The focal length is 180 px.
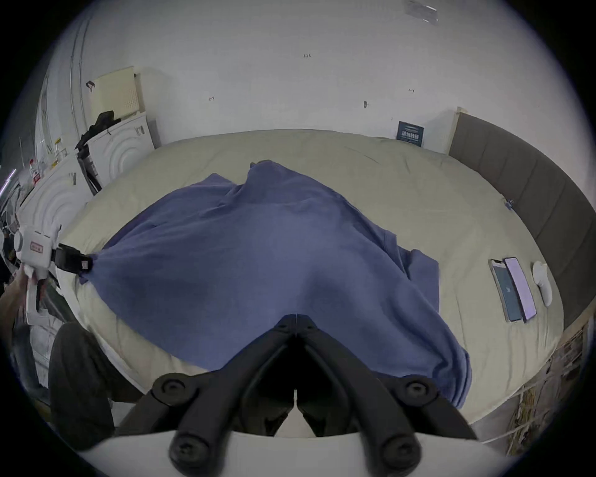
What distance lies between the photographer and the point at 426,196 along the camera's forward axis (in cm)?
35.8

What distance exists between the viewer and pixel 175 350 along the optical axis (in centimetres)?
14.9

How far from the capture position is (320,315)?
18.0cm

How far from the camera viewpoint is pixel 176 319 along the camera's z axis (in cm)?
17.4

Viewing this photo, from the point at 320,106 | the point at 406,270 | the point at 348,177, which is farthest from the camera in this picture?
the point at 320,106

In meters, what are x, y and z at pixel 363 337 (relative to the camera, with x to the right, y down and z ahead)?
(0.068, 0.103, 0.159)

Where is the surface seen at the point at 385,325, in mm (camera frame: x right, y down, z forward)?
(98, 98, 168)

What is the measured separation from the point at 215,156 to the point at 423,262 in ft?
2.277

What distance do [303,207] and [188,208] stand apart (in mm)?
237

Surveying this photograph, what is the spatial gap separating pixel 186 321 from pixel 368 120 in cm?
117.3

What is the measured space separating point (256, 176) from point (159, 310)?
0.982ft

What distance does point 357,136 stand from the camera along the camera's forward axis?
76.0 cm

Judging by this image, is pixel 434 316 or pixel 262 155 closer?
pixel 434 316

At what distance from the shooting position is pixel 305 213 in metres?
0.290

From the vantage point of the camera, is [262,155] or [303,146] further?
[303,146]

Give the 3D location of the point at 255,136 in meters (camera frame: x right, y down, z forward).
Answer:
(-0.206, -0.497, 0.751)

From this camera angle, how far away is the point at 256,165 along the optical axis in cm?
36.5

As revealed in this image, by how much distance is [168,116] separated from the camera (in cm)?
91.5

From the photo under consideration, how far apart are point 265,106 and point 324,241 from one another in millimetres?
1047

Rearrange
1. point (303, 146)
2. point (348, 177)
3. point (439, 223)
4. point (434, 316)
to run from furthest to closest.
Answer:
1. point (303, 146)
2. point (348, 177)
3. point (439, 223)
4. point (434, 316)

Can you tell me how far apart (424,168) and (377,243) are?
0.474 metres

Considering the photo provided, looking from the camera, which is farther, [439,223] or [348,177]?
[348,177]

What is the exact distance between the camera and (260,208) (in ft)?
0.990
